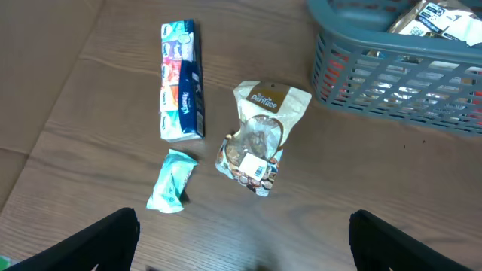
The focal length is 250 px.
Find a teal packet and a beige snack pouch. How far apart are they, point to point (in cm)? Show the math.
Teal packet: pixel (179, 164), depth ≈ 46.0 cm
Beige snack pouch: pixel (272, 102), depth ≈ 47.0 cm
Difference across the image ≈ 21.1 cm
Depth difference = 47.0 - 46.0 = 1.0 cm
Total distance = √(difference across the image² + depth difference²) = √(21.1² + 1.0²) = 21.1 cm
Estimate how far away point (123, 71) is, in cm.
58.1
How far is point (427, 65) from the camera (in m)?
0.262
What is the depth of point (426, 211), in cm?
43.8
